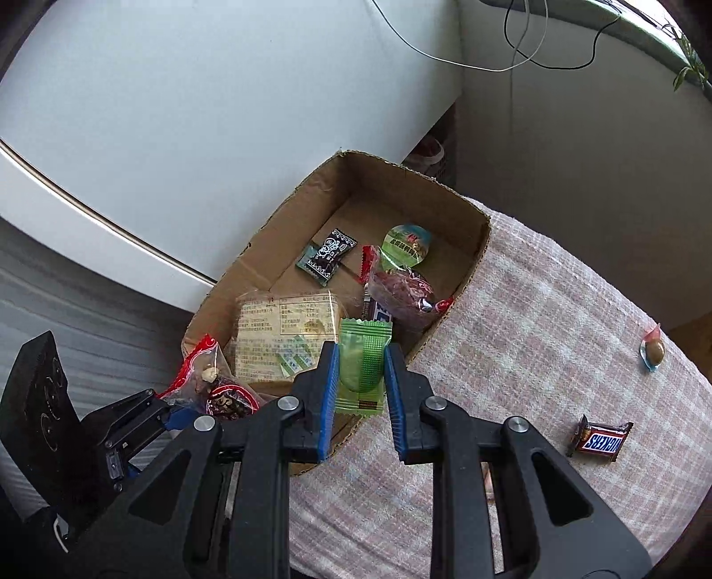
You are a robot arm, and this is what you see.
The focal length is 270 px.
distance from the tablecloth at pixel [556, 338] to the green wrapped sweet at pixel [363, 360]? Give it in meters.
0.191 meters
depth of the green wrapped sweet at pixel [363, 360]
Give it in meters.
0.120 meters
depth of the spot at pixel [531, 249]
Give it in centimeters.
22.4 centimeters
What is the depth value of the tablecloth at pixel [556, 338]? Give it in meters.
0.194 meters
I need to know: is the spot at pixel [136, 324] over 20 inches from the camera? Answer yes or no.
No
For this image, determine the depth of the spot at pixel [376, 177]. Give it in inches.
10.1 inches
